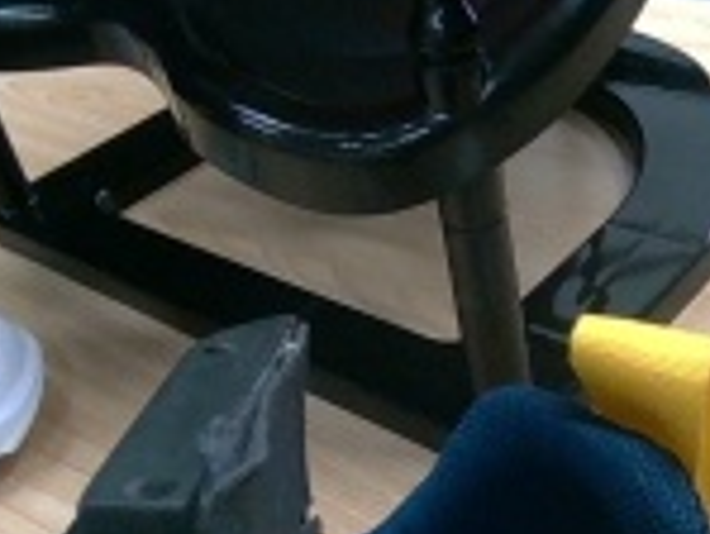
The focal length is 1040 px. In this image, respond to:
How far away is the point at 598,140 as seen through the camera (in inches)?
16.35

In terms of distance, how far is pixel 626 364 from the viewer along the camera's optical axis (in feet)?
0.434

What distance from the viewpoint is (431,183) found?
0.752 feet

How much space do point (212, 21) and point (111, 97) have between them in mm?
276

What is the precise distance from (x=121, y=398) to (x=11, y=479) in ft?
0.134

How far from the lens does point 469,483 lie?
0.153 meters

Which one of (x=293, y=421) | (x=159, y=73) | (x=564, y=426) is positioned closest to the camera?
(x=293, y=421)

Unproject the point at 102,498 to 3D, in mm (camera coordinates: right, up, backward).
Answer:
(-17, -16, -74)

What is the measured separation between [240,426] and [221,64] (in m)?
0.189

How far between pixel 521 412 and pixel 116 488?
81mm

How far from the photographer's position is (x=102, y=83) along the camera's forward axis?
560 mm

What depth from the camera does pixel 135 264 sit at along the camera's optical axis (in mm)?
383

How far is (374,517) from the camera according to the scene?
0.898 ft

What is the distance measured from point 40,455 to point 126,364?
4.3 centimetres

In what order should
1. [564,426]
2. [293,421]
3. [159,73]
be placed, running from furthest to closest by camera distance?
[159,73]
[564,426]
[293,421]

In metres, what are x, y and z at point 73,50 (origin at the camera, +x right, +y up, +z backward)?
(-0.080, 0.062, -0.317)

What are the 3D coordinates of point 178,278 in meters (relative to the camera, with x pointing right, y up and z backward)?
(-0.059, -0.005, -0.369)

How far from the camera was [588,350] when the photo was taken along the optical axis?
135mm

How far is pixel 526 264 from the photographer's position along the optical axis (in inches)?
13.98

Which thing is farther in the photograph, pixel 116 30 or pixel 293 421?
pixel 116 30

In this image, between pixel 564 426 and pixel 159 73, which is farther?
pixel 159 73

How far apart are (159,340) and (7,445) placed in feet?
0.221
